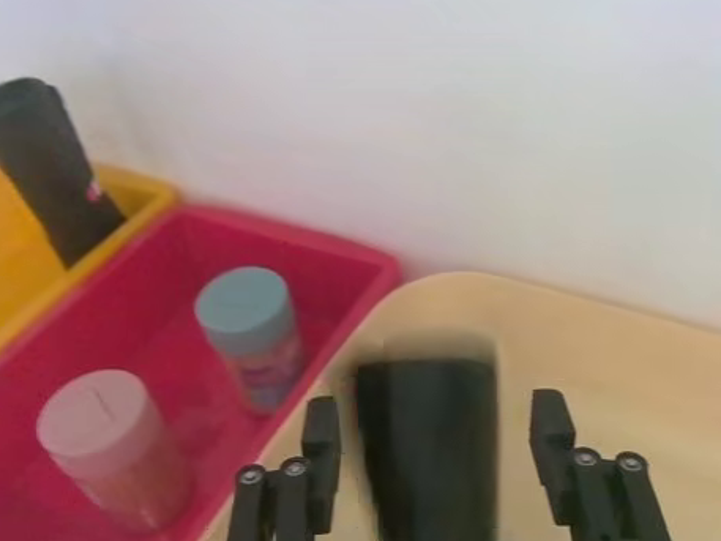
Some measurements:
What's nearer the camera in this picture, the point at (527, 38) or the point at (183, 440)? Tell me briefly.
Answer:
The point at (527, 38) is the nearer one.
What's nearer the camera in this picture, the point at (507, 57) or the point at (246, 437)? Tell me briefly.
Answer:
The point at (507, 57) is the nearer one.
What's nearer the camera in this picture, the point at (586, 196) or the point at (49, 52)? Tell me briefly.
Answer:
The point at (586, 196) is the nearer one.
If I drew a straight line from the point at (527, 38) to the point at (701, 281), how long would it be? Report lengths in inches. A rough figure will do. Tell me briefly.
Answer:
They're about 6 inches apart.
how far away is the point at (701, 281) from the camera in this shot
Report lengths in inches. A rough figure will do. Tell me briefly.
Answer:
Roughly 11 inches from the viewpoint.
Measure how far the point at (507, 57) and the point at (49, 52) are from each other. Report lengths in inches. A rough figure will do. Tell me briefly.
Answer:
approx 13 inches
